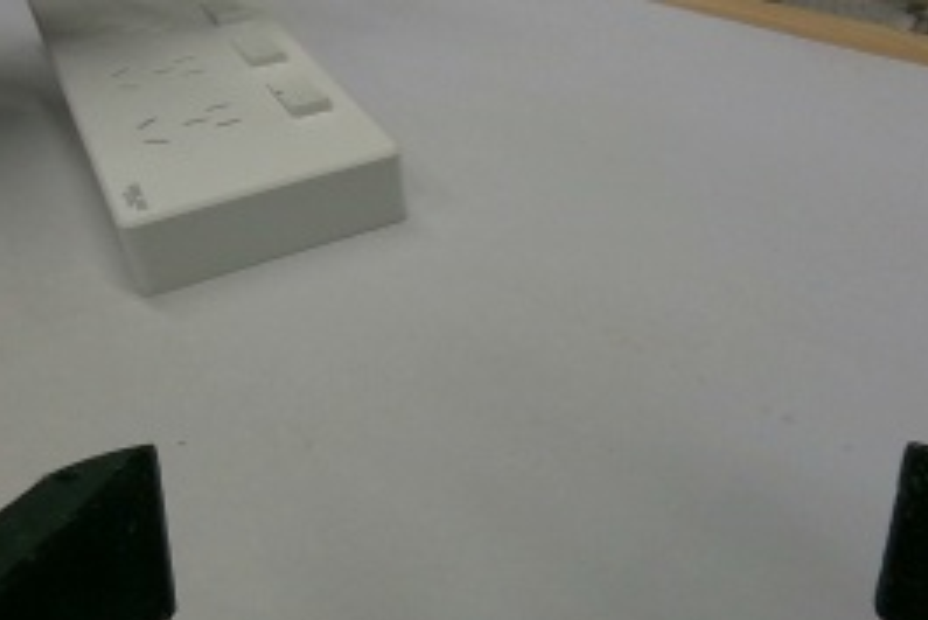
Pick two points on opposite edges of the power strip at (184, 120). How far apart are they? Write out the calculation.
True size: about 8.4 cm
Opposite edges: (85, 150), (330, 77)
Size in pixels = sqrt((330 - 85)^2 + (150 - 77)^2) = 256 px
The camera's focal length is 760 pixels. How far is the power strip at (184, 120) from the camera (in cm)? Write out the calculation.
Depth = focal length * true size / size in pixels = 760 * 8.4 / 256 = 24.9 cm
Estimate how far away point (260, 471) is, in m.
0.18
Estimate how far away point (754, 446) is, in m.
0.18
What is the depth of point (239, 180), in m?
0.22
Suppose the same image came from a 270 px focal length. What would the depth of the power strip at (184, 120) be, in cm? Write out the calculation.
Depth = focal length * true size / size in pixels = 270 * 8.4 / 256 = 8.9 cm
